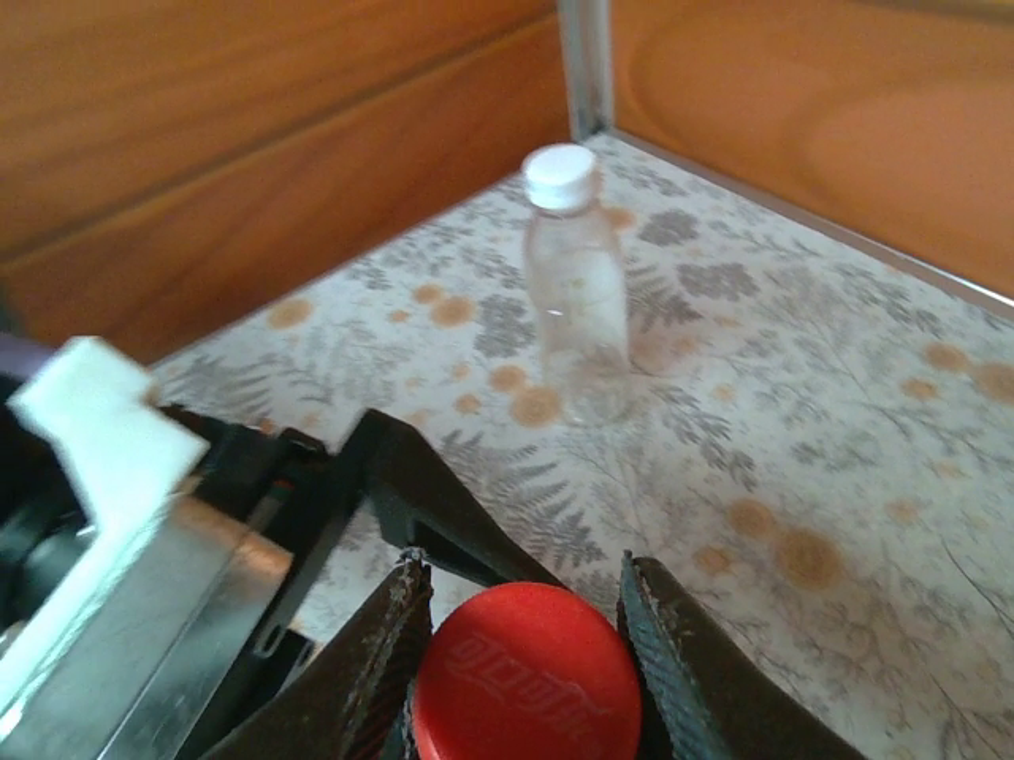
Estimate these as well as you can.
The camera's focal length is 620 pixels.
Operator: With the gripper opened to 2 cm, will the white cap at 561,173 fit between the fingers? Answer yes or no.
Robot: No
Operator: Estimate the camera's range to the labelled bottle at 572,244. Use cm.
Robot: 35.3 cm
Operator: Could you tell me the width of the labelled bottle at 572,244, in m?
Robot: 0.059 m
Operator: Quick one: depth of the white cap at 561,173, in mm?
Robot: 325 mm
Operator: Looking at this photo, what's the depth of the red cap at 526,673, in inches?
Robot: 2.5 in
